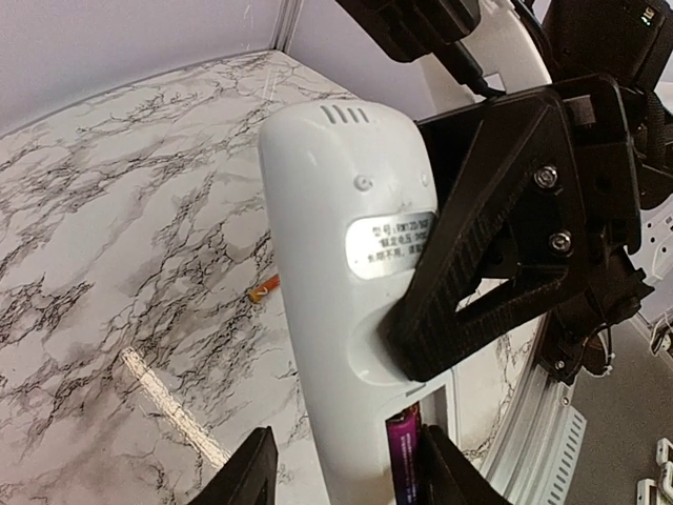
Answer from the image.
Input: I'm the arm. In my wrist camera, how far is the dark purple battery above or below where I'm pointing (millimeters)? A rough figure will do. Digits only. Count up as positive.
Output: +17
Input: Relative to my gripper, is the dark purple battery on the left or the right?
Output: right
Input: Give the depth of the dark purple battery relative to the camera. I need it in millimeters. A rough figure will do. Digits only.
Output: 79
